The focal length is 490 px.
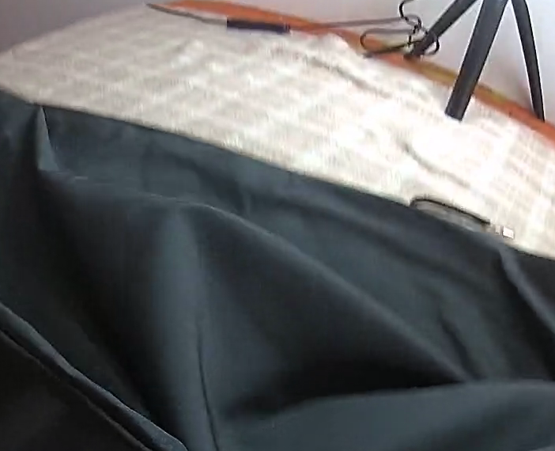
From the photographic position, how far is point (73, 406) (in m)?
0.130

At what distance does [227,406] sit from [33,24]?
1.082m

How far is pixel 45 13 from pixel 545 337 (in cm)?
105.3

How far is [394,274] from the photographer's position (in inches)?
8.38

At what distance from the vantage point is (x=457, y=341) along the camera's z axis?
7.44 inches

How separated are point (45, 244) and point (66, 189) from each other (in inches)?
1.11

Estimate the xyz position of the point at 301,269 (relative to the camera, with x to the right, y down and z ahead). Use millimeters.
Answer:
(9, 16, 184)

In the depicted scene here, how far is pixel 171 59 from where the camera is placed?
416 millimetres

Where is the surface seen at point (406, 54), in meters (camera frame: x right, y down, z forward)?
(0.149, -0.196, 0.510)

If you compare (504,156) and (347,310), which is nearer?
(347,310)

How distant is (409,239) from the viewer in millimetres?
228

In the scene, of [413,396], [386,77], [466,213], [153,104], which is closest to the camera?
[413,396]

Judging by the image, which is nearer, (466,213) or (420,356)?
(420,356)

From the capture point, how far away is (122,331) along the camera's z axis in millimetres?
162

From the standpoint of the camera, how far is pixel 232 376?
159mm

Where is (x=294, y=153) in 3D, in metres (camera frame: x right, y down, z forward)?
(0.011, -0.045, 0.296)

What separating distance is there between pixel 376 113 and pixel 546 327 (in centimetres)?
21.9

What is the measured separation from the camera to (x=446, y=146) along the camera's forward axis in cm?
34.5

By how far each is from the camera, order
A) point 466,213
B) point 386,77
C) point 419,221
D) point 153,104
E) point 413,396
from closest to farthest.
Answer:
point 413,396, point 419,221, point 466,213, point 153,104, point 386,77

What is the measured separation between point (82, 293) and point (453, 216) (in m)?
0.207

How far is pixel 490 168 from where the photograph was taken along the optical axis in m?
0.336

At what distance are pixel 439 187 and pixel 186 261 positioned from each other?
185 millimetres
